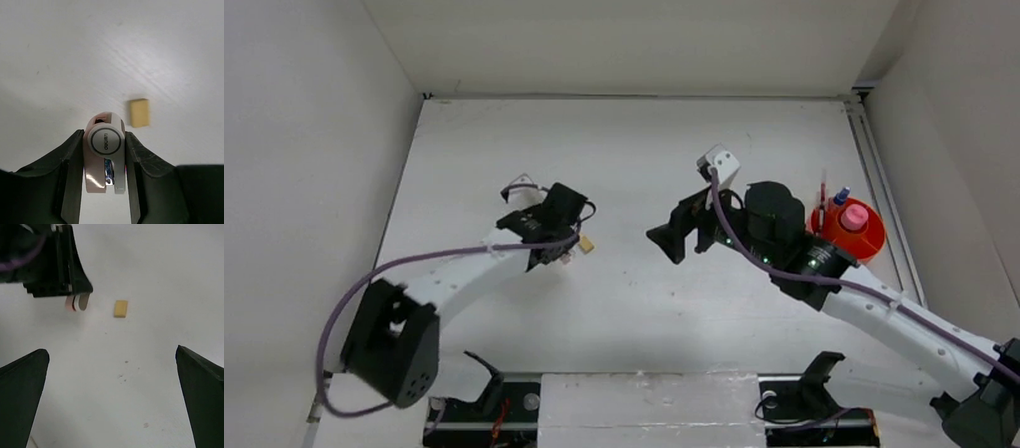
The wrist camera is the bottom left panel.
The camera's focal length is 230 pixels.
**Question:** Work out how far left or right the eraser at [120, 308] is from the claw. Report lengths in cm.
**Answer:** right: 0.8 centimeters

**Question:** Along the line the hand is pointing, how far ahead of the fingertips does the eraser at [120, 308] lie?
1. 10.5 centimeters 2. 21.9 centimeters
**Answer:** 2

